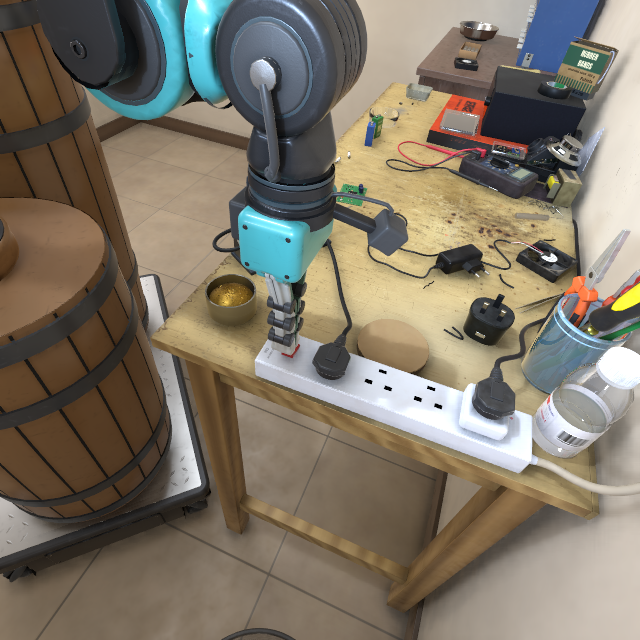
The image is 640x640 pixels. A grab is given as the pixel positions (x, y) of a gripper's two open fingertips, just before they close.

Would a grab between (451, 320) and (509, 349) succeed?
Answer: No

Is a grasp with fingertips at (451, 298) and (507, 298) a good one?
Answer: No

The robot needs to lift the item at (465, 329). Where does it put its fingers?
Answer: [[462, 304], [518, 330]]

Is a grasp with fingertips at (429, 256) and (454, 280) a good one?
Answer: Yes

